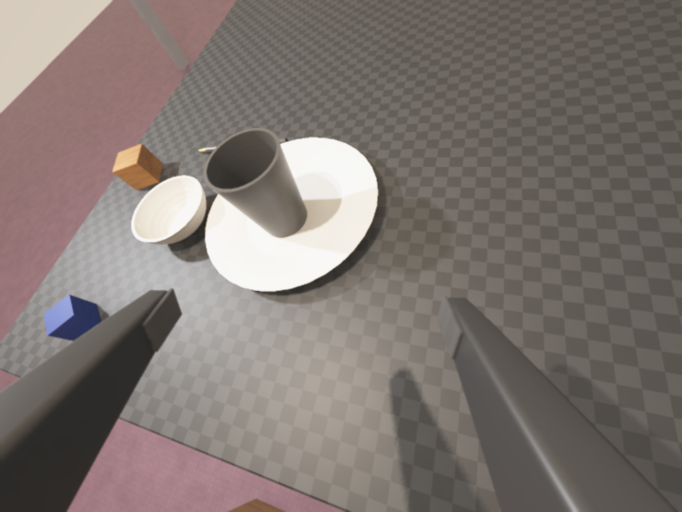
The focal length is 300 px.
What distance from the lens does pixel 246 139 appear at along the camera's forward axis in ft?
0.896

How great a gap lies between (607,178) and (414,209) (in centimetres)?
16.2

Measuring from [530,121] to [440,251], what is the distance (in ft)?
0.568

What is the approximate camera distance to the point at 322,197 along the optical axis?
328mm

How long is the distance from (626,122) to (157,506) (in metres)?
1.536

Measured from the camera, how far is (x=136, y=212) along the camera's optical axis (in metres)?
0.357

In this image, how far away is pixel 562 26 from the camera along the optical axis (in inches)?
14.04

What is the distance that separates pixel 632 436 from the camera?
0.180 m

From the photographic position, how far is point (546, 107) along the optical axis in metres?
0.308

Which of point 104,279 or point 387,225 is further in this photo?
point 104,279

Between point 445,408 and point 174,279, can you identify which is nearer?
point 445,408

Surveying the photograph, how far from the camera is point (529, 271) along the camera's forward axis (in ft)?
0.783

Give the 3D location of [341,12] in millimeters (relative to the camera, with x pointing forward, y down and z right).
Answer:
(516, -418, 1)

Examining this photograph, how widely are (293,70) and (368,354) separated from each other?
446 millimetres

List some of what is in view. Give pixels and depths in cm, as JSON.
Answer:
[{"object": "block", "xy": [137, 167], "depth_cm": 40.2}, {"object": "plate", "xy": [324, 231], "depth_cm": 30.6}, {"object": "cup", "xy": [266, 192], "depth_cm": 24.8}, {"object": "bowl", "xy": [170, 211], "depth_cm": 38.1}, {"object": "cube", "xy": [71, 318], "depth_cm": 30.9}]

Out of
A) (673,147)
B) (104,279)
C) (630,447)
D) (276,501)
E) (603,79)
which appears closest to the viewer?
(630,447)

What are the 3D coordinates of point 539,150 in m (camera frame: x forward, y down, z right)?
(0.287, -0.101, 0.190)

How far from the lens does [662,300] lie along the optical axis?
0.679 ft
